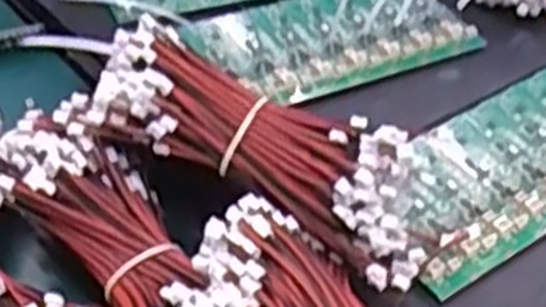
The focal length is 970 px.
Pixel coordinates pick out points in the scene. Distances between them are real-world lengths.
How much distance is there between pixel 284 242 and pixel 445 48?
0.206 m

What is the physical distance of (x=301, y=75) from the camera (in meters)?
0.521

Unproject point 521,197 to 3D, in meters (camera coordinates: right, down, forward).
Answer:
(0.121, 0.022, 0.473)

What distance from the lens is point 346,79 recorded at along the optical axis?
519mm

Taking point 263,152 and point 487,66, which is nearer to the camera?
point 263,152

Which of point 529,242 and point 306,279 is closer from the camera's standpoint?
point 306,279

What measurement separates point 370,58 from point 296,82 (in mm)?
48

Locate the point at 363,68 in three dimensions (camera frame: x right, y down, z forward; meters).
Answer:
(0.049, -0.046, 0.530)

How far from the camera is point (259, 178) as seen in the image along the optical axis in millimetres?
430

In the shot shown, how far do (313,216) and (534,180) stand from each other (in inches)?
5.13

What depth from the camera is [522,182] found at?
0.483m

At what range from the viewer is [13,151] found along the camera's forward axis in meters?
0.442

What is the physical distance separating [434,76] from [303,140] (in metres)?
0.140

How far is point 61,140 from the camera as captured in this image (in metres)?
0.441

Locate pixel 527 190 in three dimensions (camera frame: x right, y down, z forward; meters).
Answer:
(0.126, 0.018, 0.479)

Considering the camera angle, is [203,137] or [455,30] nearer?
[203,137]

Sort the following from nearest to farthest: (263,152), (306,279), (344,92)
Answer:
(306,279), (263,152), (344,92)

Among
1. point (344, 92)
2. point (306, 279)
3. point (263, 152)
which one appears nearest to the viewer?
point (306, 279)

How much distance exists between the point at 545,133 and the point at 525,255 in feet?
0.275

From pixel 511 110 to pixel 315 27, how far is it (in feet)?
0.389

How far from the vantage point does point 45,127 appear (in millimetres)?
456

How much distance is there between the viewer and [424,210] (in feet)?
1.531

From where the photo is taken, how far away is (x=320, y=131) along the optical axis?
42.1 centimetres
